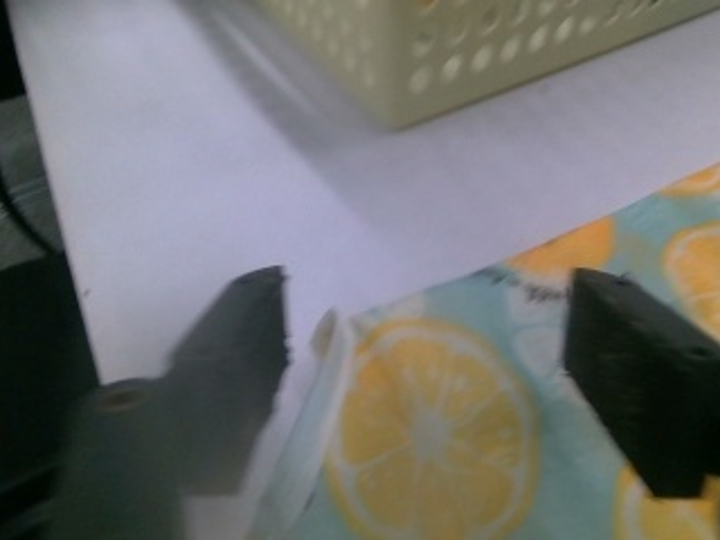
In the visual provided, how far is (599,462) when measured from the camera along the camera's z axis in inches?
4.29

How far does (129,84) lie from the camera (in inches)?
9.25

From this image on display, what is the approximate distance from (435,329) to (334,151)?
0.292 ft

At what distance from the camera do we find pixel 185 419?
0.209ft

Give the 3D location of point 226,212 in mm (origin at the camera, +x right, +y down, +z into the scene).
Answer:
(-48, -21, 177)

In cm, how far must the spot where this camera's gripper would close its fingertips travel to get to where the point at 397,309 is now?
3.5

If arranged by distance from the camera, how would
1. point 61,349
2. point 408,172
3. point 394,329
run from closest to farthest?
1. point 394,329
2. point 408,172
3. point 61,349

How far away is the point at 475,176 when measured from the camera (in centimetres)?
18.1

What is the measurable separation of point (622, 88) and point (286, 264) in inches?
6.77

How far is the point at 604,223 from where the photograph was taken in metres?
0.17

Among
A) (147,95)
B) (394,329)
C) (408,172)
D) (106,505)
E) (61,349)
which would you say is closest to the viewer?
(106,505)

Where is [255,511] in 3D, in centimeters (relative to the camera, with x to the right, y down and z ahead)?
(-2.0, 4.7, 9.5)

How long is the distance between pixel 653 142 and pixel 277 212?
0.15m

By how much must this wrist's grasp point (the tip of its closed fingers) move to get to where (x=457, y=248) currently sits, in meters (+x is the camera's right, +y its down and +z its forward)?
(0.019, -0.014, 0.049)

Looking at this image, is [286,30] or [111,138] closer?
[111,138]

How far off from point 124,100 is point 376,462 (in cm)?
20.6

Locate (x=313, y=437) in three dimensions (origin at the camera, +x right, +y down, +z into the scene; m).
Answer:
(-0.010, 0.036, 0.104)

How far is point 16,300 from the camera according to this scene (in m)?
0.30

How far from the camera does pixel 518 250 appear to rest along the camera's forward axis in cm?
15.8

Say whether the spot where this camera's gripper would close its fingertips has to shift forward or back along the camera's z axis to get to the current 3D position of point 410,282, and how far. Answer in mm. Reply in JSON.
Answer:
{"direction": "forward", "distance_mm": 42}

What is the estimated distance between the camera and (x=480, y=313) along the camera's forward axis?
14.4 cm

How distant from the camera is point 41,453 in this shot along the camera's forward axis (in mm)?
258

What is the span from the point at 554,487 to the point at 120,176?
0.598 feet

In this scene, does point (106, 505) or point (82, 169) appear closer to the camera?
point (106, 505)

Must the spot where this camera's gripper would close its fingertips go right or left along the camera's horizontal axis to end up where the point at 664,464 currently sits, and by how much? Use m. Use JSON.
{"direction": "right", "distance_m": 0.029}

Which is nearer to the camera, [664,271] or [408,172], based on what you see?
[664,271]

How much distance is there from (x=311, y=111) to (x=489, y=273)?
4.34 inches
